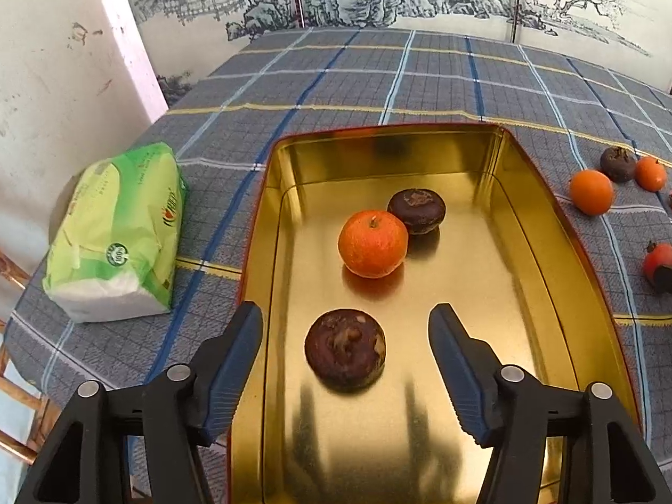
[request] Does the orange fruit seen at (373,237) measure less than 9 cm from side to side?
[reply] Yep
[request] Checking: how far is the orange fruit seen at (373,237) from my camera right now?
[reply] 18.2 cm
[request] From the camera, how far is the dark brown fruit seen at (343,343)?
[reply] 14.9 cm
